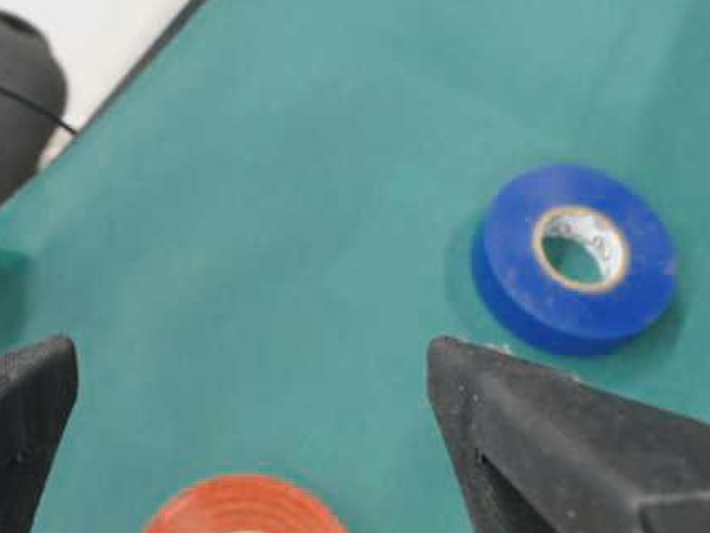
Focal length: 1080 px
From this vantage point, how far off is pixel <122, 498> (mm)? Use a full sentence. The scene depth at pixel <122, 498> is 342 millimetres.
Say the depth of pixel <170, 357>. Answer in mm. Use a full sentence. The camera is separated from pixel <170, 357> by 369 millimetres.
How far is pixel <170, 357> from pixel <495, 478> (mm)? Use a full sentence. The segment joining pixel <170, 357> and pixel <495, 478> has a length of 250 millimetres.
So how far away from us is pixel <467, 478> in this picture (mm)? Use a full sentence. The distance from the camera to pixel <467, 478> is 139 millimetres.
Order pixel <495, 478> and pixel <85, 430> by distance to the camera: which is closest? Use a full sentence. Comparing pixel <495, 478> and pixel <85, 430>, the smaller distance from the camera belongs to pixel <495, 478>.
